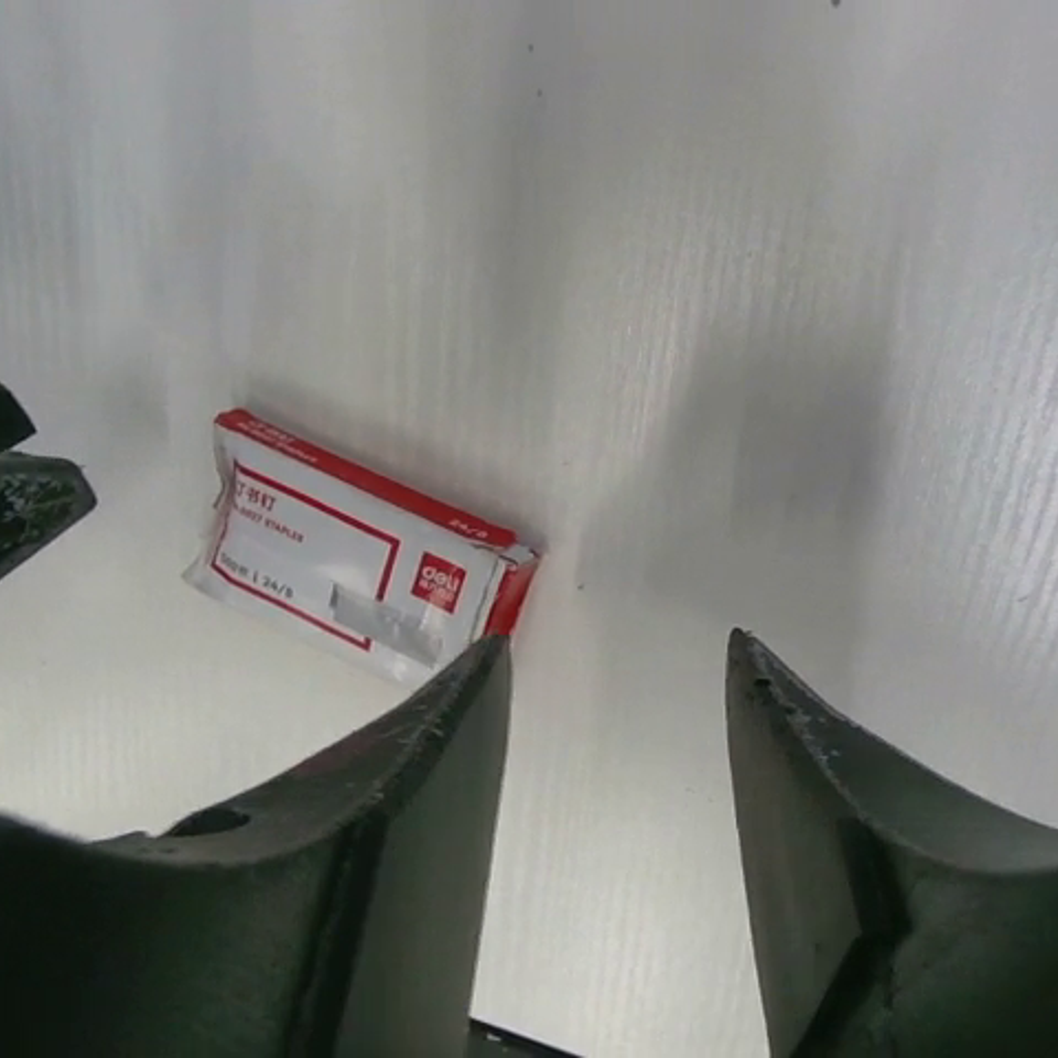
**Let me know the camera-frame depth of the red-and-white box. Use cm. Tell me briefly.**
17.9 centimeters, roughly.

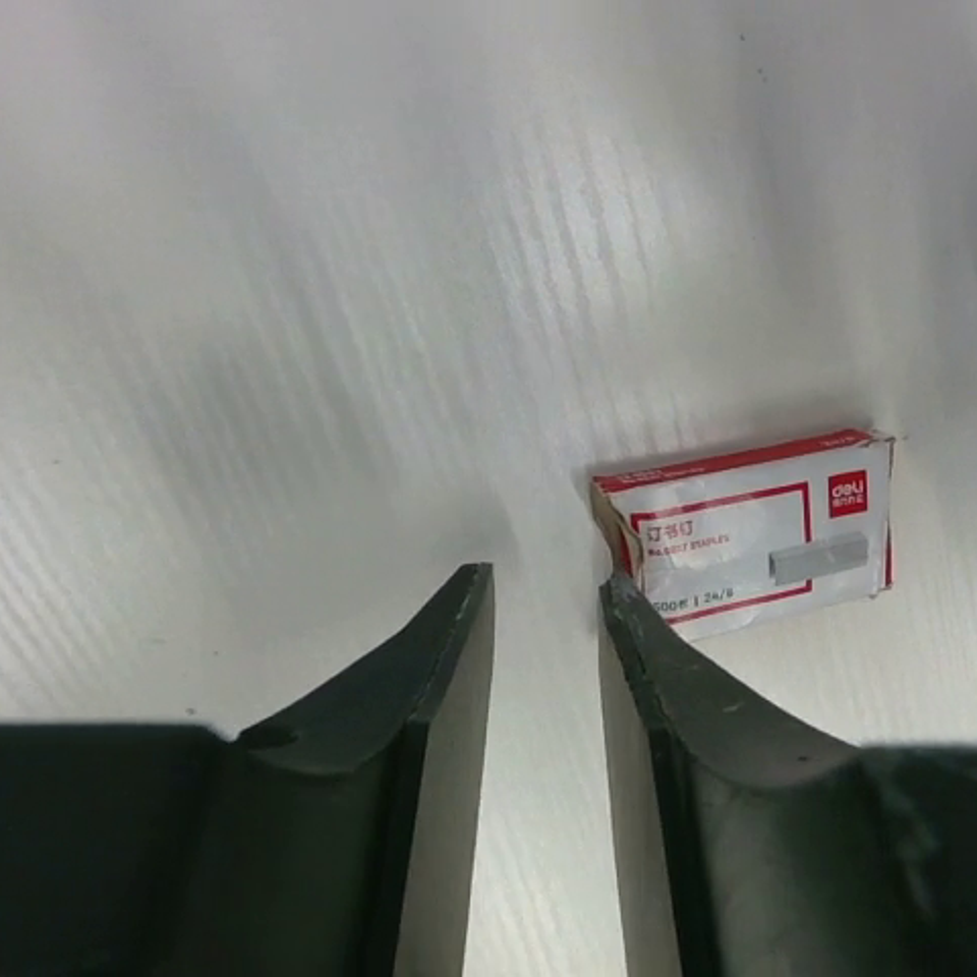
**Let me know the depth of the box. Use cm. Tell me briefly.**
17.8 centimeters, roughly.

